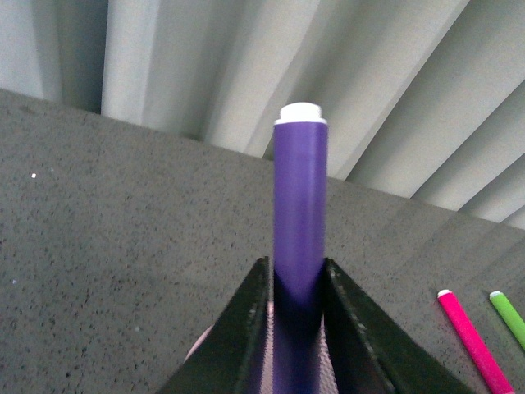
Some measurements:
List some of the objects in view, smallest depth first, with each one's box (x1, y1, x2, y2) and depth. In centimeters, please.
pink marker: [438, 290, 515, 394], 30.9 cm
green marker: [490, 291, 525, 350], 38.7 cm

